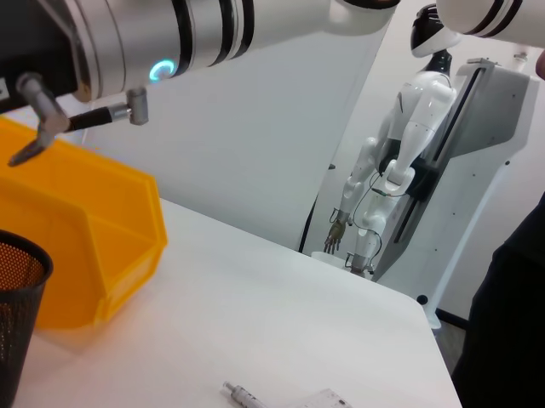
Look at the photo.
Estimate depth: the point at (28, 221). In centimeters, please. 40.4 cm, roughly.
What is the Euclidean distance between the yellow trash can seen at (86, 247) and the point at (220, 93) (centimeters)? That's roughly 49.7 cm.
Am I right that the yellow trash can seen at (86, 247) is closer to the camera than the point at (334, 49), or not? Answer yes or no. Yes
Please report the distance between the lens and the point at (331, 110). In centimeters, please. It's 83.3 cm away.
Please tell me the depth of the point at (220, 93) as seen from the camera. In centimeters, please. 84.1 cm or so.
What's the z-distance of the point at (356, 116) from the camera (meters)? Roughly 2.691 m from the viewpoint.
